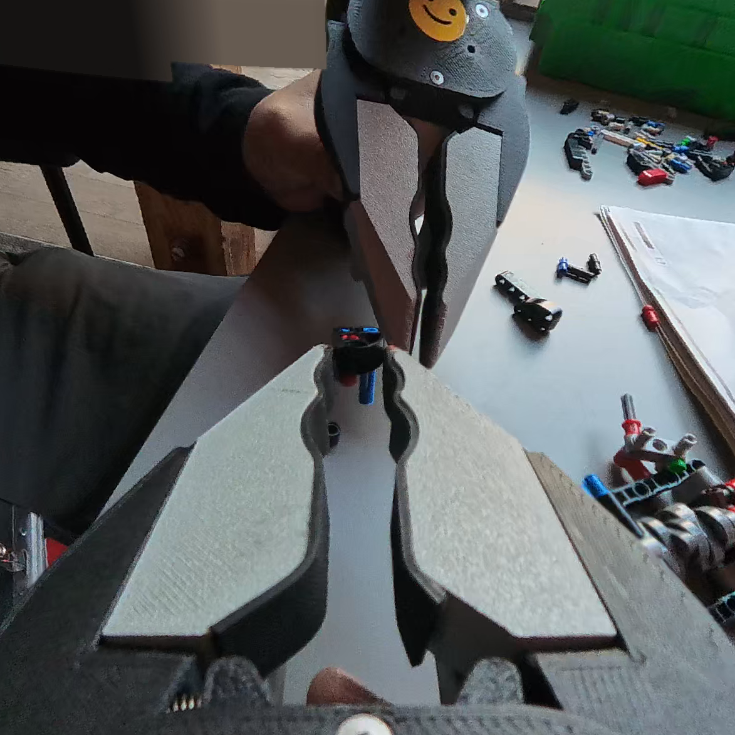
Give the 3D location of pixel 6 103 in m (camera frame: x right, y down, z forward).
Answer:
(-0.230, -0.165, 0.329)

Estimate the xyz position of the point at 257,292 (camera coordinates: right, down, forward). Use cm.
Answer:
(-5.9, -3.8, 27.0)

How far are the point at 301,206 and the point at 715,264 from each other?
0.889ft

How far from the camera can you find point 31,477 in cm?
30.6

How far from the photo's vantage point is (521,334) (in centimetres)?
27.3

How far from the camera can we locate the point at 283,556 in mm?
72

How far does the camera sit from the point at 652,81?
1.709 feet

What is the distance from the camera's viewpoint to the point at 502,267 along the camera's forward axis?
312 millimetres

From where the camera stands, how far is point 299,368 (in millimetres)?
121

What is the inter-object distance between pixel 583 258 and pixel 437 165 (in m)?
0.163

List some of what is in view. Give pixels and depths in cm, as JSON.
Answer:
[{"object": "green bin", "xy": [703, 39], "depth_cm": 48.5}]

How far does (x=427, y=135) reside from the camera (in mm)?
230

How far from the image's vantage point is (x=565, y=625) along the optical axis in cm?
6.4
